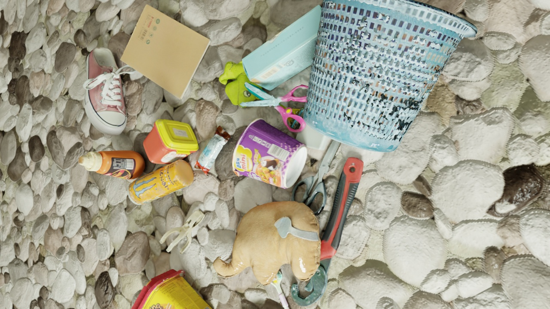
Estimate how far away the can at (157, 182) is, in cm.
84.3
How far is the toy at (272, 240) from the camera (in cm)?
69.2
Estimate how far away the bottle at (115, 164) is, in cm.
85.8
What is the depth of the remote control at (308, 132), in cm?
69.4
